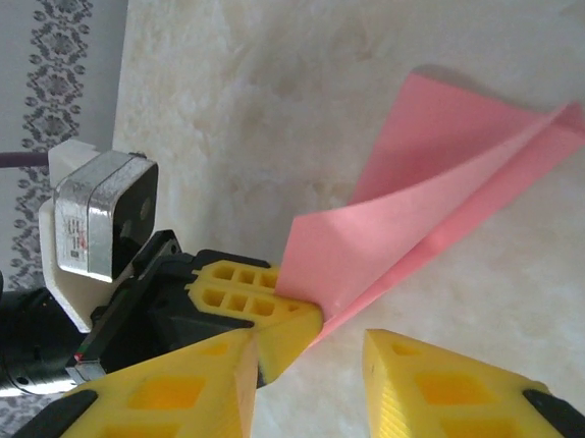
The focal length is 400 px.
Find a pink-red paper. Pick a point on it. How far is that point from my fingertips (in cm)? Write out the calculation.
Where the fingertips would meet: pixel (310, 349), depth ≈ 9.3 cm
Pink-red paper: pixel (456, 153), depth ≈ 16.7 cm
Ahead = object depth - fingertip depth = 16.7 - 9.3 = 7.4 cm
Right of the fingertips ≈ 6.1 cm
Down from the fingertips ≈ -5.4 cm
Total distance = √(ahead² + right² + down²) = √(7.4² + 6.1² + (-5.4)²) = 11.0 cm
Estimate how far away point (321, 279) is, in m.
0.180
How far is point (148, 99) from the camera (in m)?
0.471
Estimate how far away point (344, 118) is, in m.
0.219
